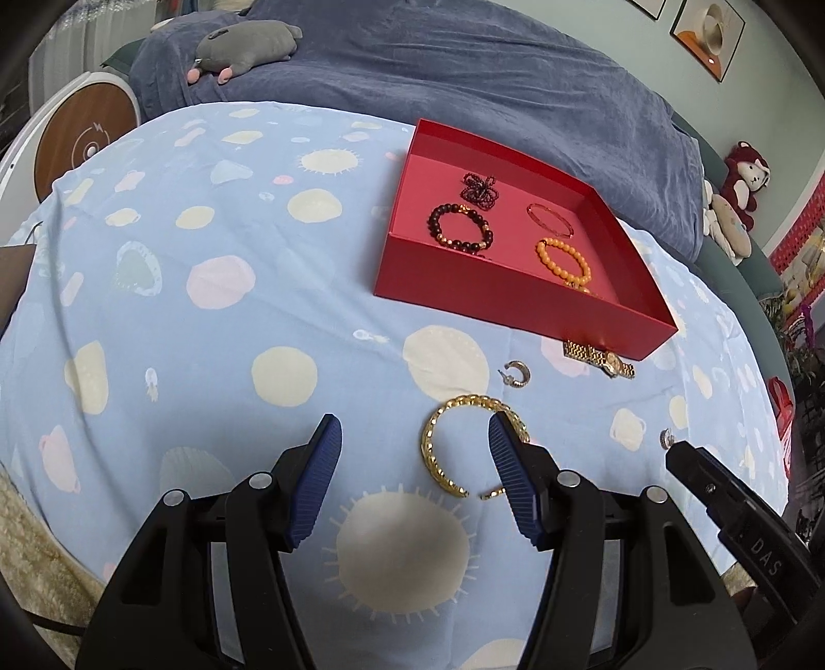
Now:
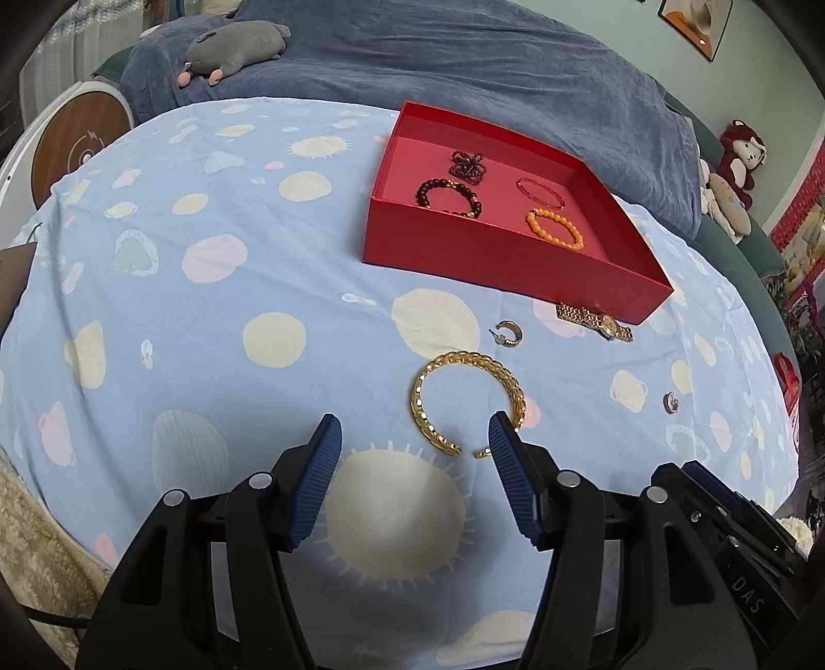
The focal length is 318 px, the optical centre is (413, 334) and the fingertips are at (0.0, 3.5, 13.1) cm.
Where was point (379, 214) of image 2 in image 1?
[395, 250]
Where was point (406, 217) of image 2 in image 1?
[422, 254]
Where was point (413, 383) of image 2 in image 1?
[424, 426]
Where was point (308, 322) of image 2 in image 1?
[319, 359]
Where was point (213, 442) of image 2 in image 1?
[222, 479]
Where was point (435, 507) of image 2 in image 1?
[442, 547]
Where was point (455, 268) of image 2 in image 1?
[465, 304]
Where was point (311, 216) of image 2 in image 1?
[320, 241]
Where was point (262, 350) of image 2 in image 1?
[272, 387]
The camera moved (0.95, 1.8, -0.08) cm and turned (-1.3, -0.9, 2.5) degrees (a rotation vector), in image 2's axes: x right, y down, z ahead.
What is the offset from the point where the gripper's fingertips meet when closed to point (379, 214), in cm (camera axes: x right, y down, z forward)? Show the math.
Match in image 1: (395, 250)
Lens distortion: too large to triangulate
Depth by eye ≈ 16.5 cm
Right of the camera ≈ -1.8 cm
Down from the camera ≈ -6.6 cm
Offset = (right, down, depth) - fingertips = (-1.8, -6.6, 16.5) - (0.0, 3.5, 13.1) = (-1.8, -10.1, 3.4) cm
Is that point where the fingertips would close? no
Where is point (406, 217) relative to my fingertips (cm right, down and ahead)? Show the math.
Match in image 1: (422, 254)
Lens distortion: too large to triangulate
Depth by eye ≈ 16.6 cm
Right of the camera ≈ -0.4 cm
Down from the camera ≈ -6.4 cm
Offset = (right, down, depth) - fingertips = (-0.4, -6.4, 16.6) - (0.0, 3.5, 13.1) = (-0.4, -9.9, 3.5) cm
Is that point where the fingertips would close? no
